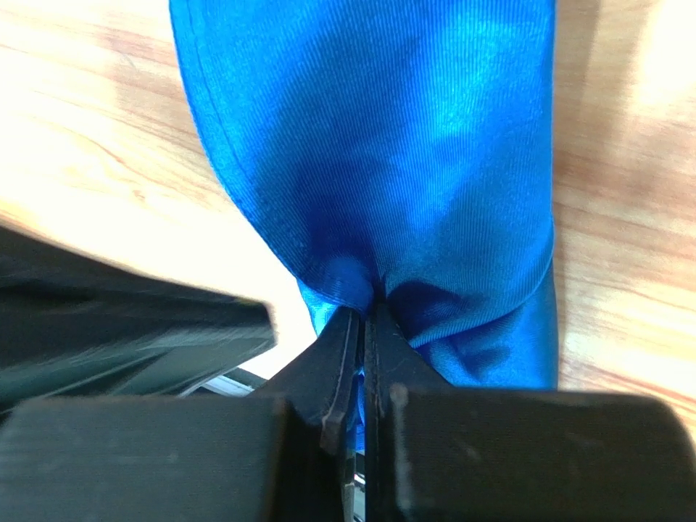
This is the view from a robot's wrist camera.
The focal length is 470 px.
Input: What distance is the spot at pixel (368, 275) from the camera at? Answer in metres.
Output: 0.126 metres
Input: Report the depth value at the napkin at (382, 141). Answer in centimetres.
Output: 11.0 centimetres
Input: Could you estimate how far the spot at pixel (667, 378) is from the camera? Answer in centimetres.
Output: 12.7 centimetres
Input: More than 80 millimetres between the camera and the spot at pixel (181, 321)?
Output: Yep
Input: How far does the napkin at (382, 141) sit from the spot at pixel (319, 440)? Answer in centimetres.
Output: 7.9 centimetres
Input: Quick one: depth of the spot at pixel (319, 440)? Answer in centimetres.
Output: 4.7 centimetres
